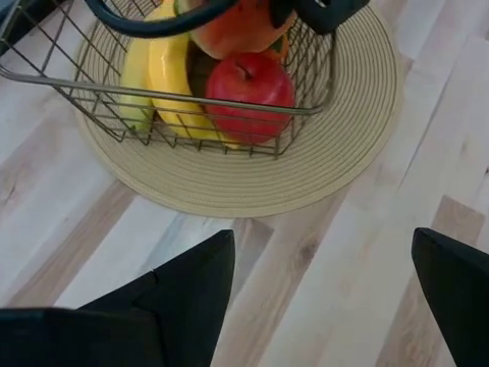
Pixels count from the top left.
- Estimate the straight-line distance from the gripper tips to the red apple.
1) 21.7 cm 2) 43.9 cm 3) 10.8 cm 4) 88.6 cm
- 1
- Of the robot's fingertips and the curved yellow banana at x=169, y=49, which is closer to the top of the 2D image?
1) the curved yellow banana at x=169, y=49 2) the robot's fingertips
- 1
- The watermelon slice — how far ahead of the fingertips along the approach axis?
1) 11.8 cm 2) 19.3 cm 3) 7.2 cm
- 2
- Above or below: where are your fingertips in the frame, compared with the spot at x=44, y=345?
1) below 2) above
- 2
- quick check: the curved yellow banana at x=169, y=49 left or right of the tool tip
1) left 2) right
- 1
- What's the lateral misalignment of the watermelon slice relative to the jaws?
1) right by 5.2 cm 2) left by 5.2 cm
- 2
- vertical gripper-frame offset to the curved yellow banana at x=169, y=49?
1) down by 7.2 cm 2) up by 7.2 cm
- 2
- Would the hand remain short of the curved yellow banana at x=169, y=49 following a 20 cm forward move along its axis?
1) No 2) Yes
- 2
